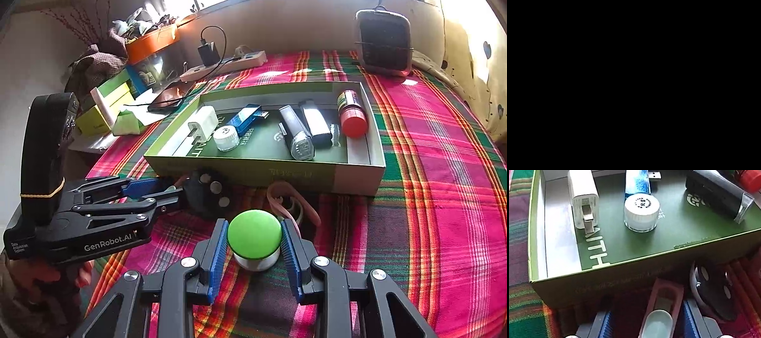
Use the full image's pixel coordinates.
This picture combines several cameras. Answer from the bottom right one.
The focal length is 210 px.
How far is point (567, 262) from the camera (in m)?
0.14
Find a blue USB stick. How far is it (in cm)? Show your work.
Pixel: (637, 179)
Edges: (625, 180), (649, 180)
Apparent size = 649 - 625 = 24 px
Real size ≈ 2.1 cm
Depth = focal length · real size / apparent size = 210 · 2.1 / 24 = 18.4 cm
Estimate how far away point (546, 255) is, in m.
0.14
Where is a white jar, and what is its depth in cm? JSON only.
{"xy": [641, 213], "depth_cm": 15.2}
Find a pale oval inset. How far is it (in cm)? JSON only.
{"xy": [657, 322], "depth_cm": 10.5}
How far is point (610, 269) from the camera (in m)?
0.10
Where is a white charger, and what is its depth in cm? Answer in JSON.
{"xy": [583, 196], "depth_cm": 13.8}
